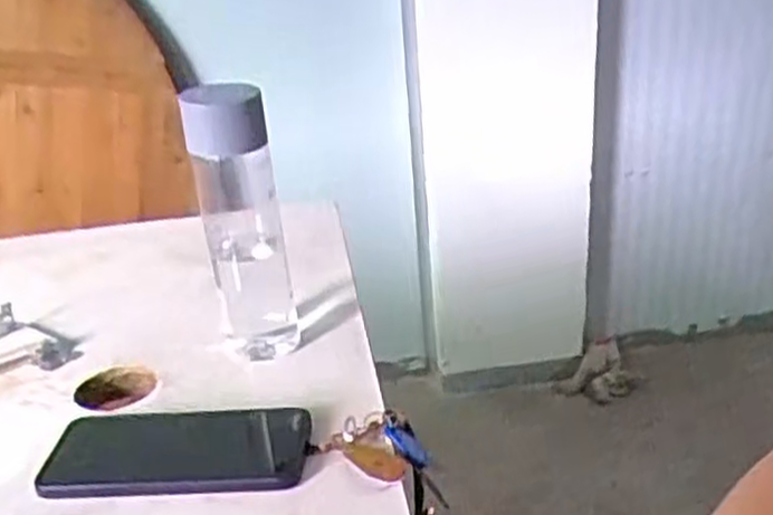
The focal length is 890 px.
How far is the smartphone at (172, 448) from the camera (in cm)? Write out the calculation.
Edges: (46, 458), (311, 448)
True span across the view ≈ 17.0 cm
Apparent span = √((311 - 46)² + (458 - 448)²) = 265 px
Depth = focal length × true span / apparent span = 890 × 17.0 / 265 = 57.1 cm
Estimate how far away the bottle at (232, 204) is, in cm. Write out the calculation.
Edges: (217, 83), (263, 360)
True span across the view ≈ 20.9 cm
Apparent span = √((263 - 217)² + (360 - 83)²) = 281 px
Depth = focal length × true span / apparent span = 890 × 20.9 / 281 = 66.2 cm
